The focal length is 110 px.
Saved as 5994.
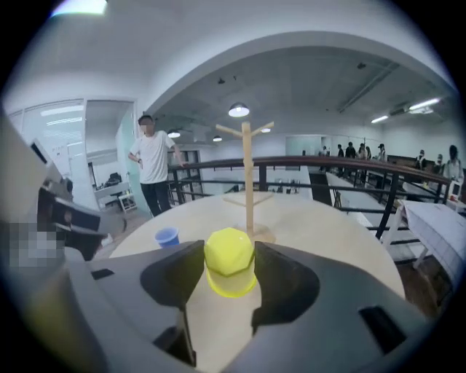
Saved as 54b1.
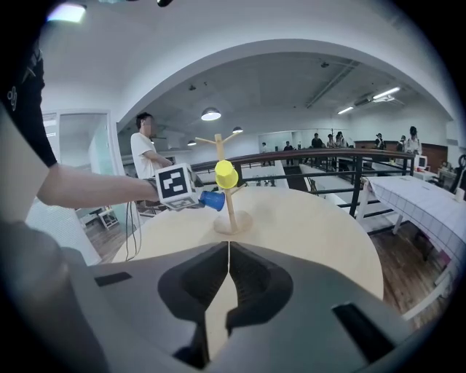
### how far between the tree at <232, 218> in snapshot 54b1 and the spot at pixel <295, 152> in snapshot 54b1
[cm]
84 centimetres

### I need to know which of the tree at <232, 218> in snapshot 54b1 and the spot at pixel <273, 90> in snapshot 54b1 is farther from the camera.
The spot at pixel <273, 90> in snapshot 54b1

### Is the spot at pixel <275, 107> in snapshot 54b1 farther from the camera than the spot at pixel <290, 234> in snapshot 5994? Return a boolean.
True

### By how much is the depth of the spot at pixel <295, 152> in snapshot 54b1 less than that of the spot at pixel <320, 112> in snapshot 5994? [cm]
258 centimetres

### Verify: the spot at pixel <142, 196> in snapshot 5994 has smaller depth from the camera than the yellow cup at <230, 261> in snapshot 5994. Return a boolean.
False

